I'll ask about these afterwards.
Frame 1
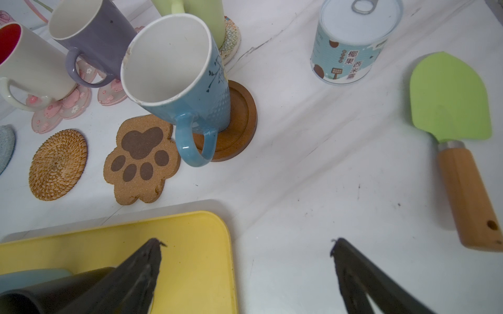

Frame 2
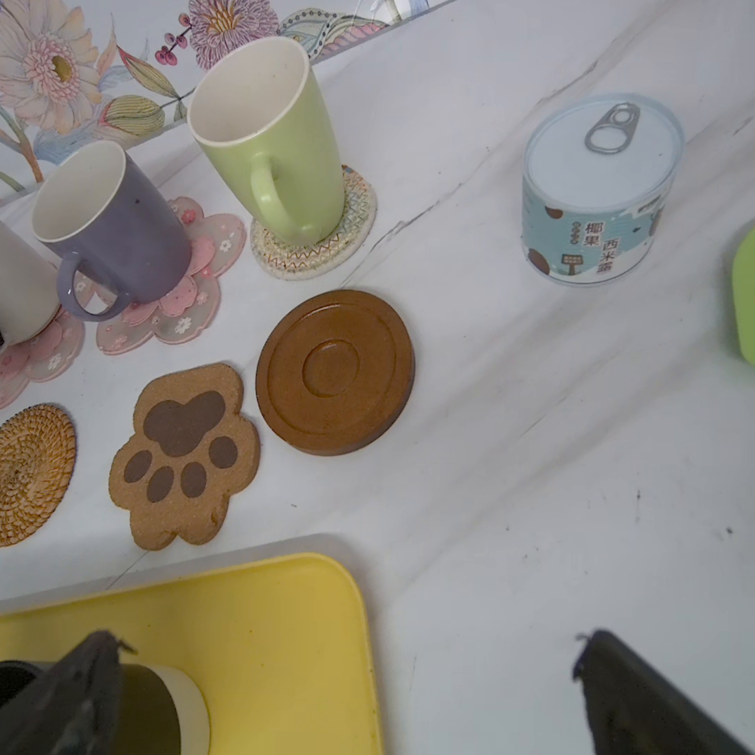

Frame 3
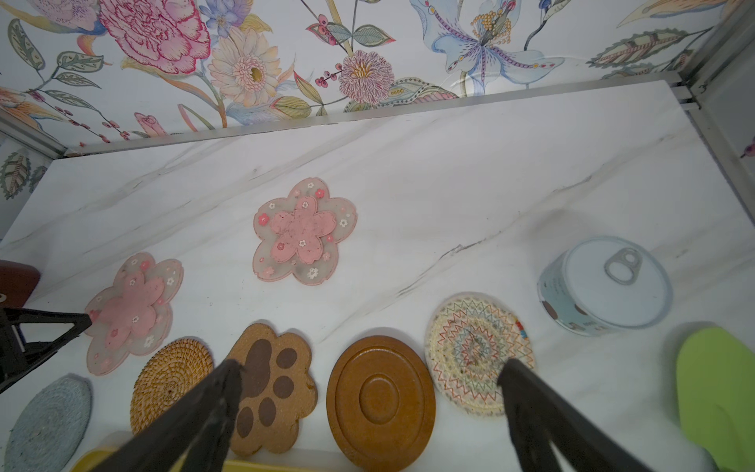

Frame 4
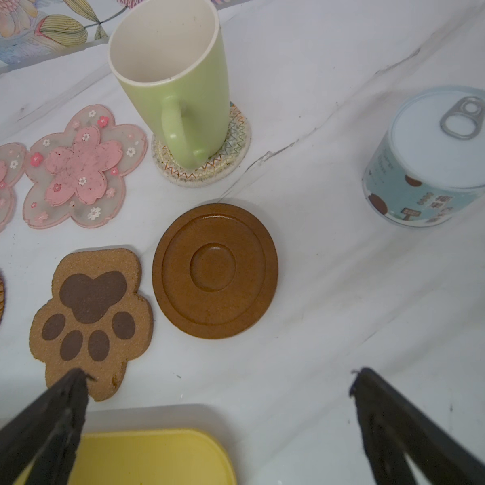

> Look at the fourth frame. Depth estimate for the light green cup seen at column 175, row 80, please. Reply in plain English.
I'd say 6.8 inches.
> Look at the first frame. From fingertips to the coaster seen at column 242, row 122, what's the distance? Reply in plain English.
I'd put it at 6.1 inches.
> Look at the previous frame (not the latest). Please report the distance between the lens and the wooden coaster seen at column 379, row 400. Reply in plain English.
Maybe 10.4 inches.
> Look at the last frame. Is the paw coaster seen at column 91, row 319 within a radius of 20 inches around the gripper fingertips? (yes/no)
Yes.
